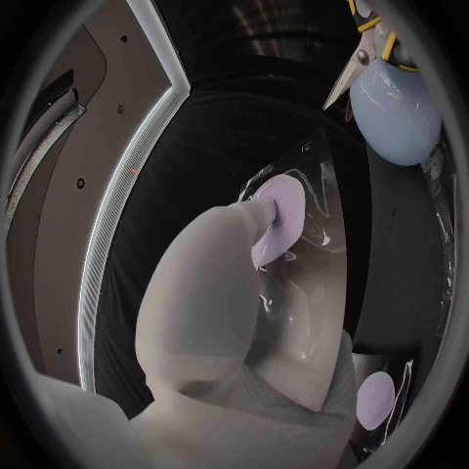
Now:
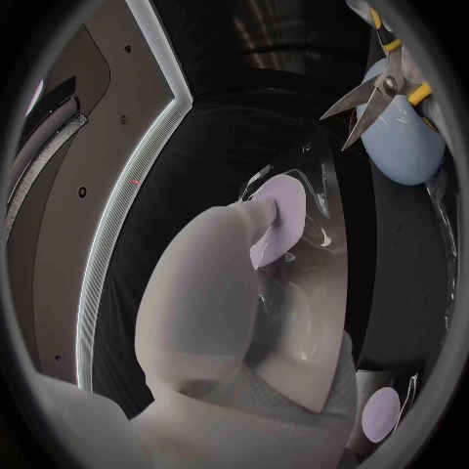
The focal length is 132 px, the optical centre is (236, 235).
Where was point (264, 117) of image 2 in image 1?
[262, 104]
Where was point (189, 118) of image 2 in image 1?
[186, 106]
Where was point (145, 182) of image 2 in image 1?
[143, 170]
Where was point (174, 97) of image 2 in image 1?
[171, 85]
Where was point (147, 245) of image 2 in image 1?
[145, 233]
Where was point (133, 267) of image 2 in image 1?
[132, 255]
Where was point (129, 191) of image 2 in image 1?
[127, 180]
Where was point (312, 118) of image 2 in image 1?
[311, 106]
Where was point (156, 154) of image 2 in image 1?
[154, 143]
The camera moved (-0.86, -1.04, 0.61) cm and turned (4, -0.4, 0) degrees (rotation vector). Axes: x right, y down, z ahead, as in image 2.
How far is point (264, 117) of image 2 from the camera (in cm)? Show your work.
Match in image 1: (262, 104)
Lens distortion: too large to triangulate
Estimated depth ≈ 90.1 cm
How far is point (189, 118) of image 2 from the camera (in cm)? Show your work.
Match in image 1: (186, 106)
Lens distortion: too large to triangulate
Estimated depth ≈ 124.5 cm
